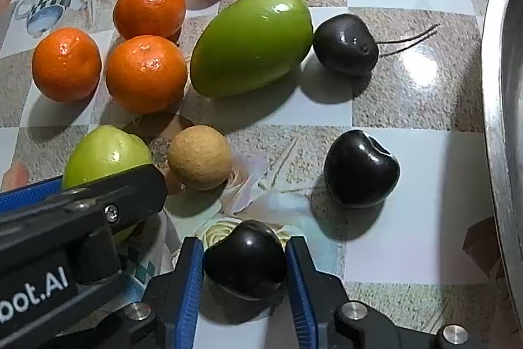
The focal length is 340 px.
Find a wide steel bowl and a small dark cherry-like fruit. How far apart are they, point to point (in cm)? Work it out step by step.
Wide steel bowl: at (515, 122), depth ≈ 11.0 cm
Small dark cherry-like fruit: at (245, 267), depth ≈ 11.1 cm
Offset across the image ≈ 12.7 cm
Depth offset = 11.1 - 11.0 = 0.1 cm
Distance = sqrt(offset across the image^2 + depth offset^2) = sqrt(12.7^2 + 0.1^2) = 12.7 cm
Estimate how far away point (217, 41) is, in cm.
12.7
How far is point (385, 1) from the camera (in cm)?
14.4
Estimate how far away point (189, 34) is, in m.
0.170
